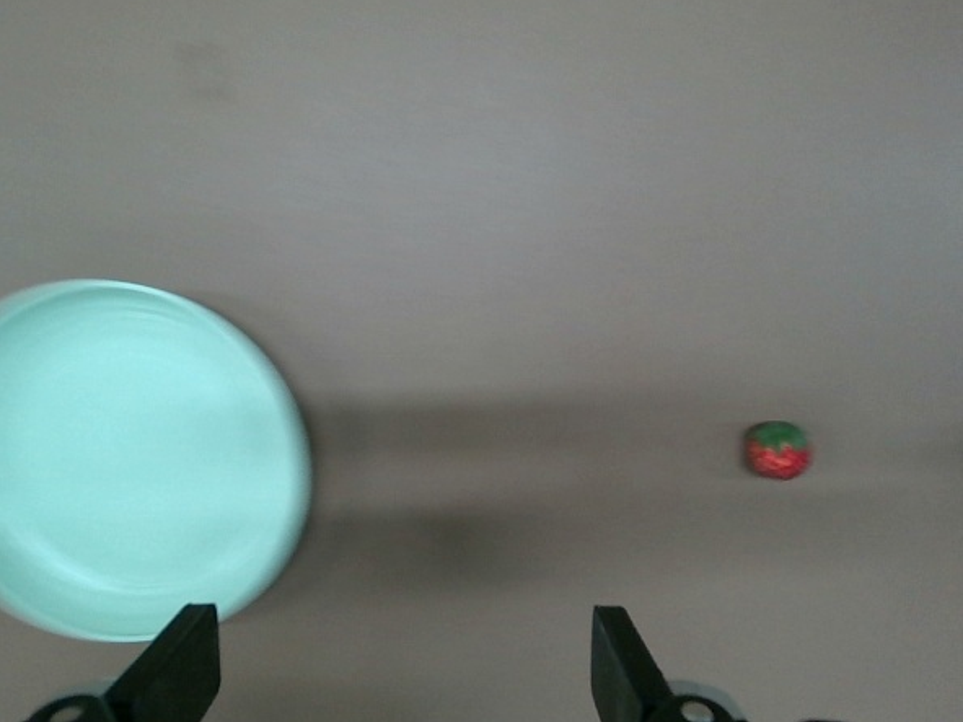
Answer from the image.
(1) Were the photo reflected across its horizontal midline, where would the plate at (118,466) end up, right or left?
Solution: left
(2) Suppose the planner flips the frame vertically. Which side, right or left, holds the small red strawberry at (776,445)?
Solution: right
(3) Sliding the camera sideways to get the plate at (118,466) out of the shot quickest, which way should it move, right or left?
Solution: right
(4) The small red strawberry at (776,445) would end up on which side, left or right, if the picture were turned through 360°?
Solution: right
